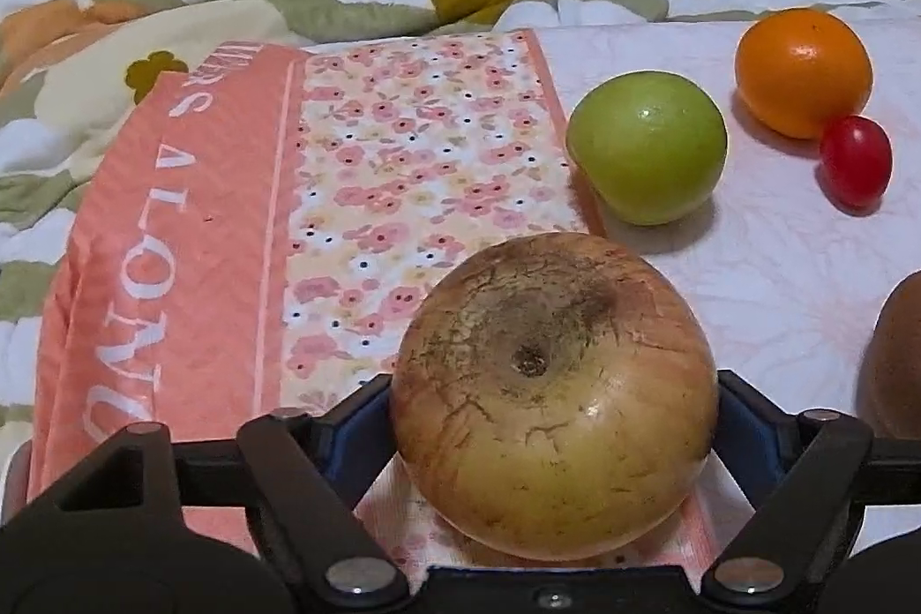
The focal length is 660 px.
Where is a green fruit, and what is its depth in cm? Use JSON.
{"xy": [646, 137], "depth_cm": 19.6}
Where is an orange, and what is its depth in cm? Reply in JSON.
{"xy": [803, 65], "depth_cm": 23.7}
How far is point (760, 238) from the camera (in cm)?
22.6
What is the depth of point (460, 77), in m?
0.281
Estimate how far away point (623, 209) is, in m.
0.207
